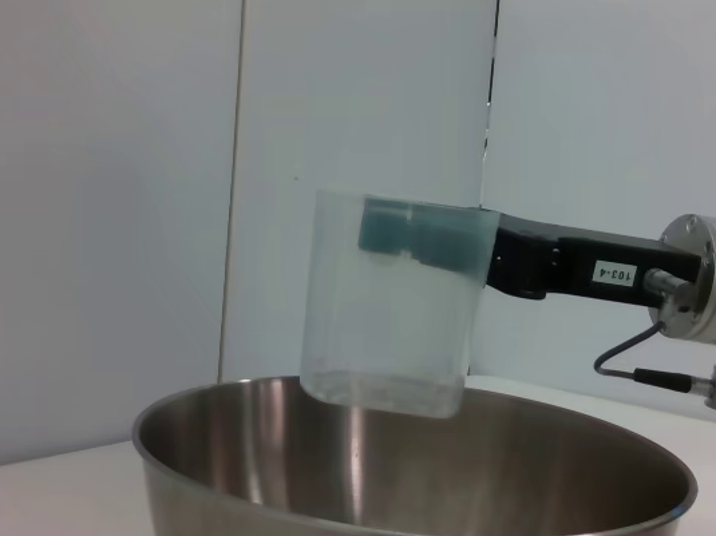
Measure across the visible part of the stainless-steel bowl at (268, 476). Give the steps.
Actual size ≈ 19.9 cm
Edges: (146, 472), (689, 472)
Size in the image = 689 - 146 = 543 px
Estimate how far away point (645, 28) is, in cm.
82.5
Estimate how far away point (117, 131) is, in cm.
57.6
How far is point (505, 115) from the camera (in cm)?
93.2
